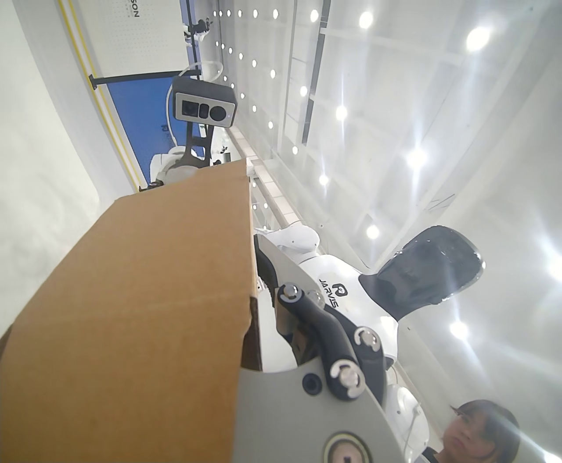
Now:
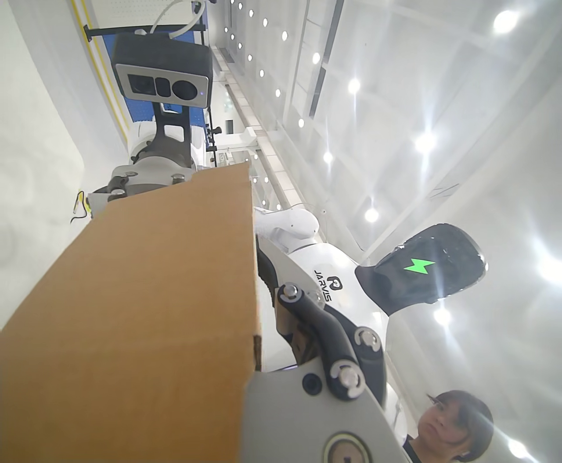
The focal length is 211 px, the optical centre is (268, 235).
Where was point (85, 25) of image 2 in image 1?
[90, 75]
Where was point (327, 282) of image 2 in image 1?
[333, 289]
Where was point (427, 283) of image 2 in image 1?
[429, 284]
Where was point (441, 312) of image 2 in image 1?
[457, 325]
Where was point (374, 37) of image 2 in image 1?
[355, 68]
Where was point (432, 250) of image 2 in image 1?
[430, 253]
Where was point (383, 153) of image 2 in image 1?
[377, 171]
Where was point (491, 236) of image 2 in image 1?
[494, 241]
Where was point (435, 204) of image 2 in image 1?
[434, 216]
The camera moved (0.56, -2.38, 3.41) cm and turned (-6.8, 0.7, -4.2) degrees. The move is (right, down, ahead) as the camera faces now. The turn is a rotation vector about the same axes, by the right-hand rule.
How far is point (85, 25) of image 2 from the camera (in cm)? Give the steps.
In image 1: (90, 75)
Lens distortion: too large to triangulate
Depth ≈ 174.7 cm
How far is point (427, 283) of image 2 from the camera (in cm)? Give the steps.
In image 1: (429, 284)
Lens distortion: too large to triangulate
Depth ≈ 46.4 cm
